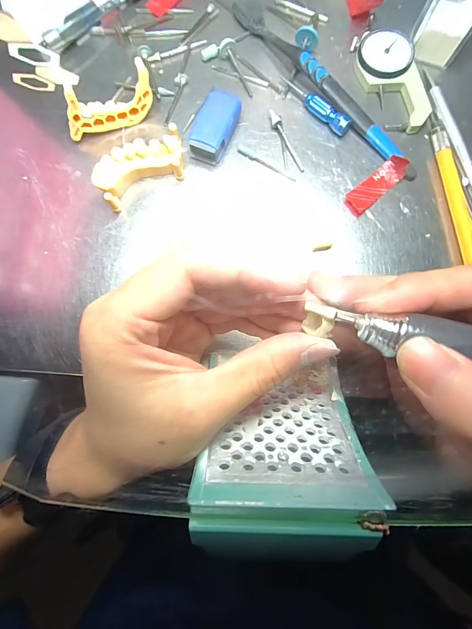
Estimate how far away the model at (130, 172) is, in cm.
20.3
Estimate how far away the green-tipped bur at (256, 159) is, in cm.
21.1
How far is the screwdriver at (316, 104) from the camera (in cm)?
21.5
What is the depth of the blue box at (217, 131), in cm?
20.9
